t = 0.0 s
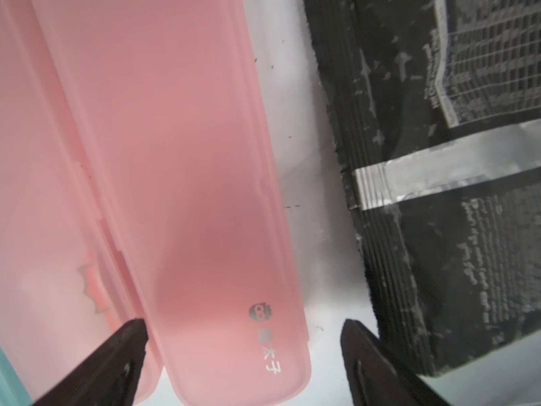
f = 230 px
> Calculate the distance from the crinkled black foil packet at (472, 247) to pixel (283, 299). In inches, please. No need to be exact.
3 in
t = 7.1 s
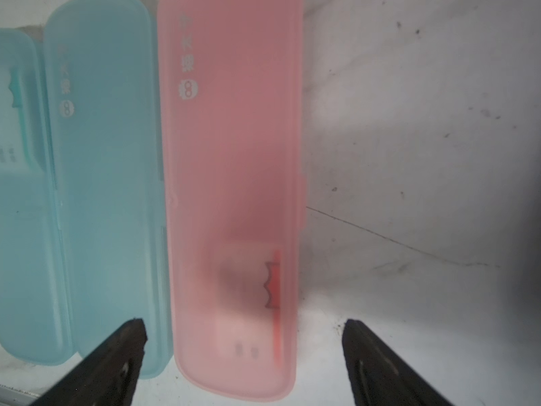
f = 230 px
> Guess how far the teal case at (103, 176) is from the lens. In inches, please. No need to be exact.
5 in
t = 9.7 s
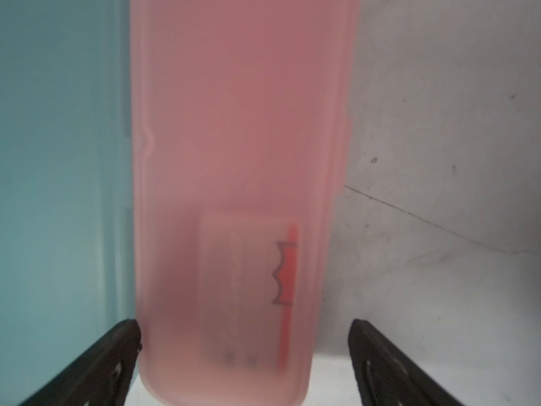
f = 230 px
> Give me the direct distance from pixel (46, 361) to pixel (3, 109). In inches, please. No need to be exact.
5 in
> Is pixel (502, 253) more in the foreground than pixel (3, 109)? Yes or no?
No
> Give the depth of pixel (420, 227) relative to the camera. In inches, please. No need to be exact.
4 in
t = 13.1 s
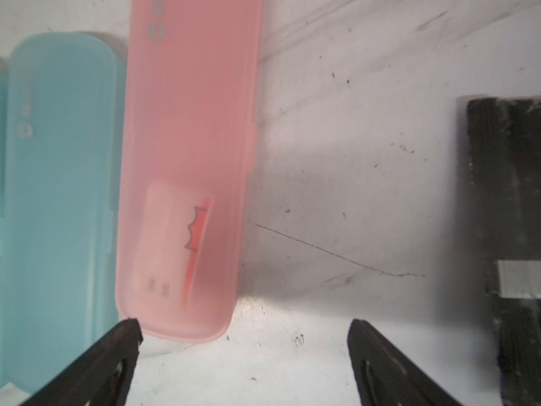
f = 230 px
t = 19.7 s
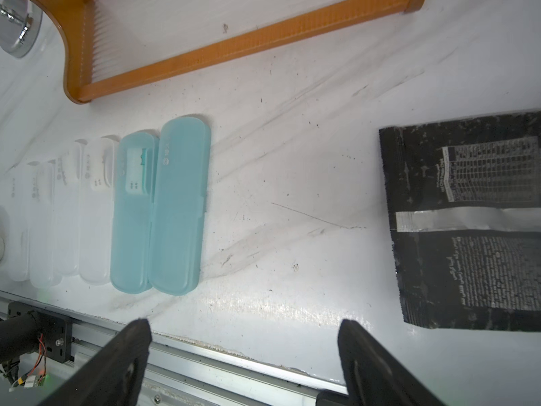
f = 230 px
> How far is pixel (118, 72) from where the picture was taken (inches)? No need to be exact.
14 in
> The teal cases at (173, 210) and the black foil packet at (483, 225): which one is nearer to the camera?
The black foil packet
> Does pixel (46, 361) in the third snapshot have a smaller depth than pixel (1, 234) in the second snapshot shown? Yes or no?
Yes
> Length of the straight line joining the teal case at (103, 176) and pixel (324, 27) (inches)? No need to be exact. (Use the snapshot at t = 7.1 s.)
6 in
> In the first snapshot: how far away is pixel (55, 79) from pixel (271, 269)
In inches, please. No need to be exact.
5 in
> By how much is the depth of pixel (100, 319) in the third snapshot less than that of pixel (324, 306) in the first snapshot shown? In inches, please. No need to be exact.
1 in
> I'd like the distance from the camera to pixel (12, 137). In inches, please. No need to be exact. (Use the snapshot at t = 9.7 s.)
3 in
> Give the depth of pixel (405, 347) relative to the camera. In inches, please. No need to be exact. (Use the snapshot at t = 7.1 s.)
5 in
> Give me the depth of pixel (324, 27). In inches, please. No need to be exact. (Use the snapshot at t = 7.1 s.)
5 in
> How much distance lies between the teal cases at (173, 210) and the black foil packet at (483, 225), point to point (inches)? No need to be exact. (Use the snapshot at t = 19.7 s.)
12 in
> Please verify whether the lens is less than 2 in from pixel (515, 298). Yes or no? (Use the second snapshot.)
No
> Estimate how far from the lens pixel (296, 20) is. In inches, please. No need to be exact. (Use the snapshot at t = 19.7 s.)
10 in
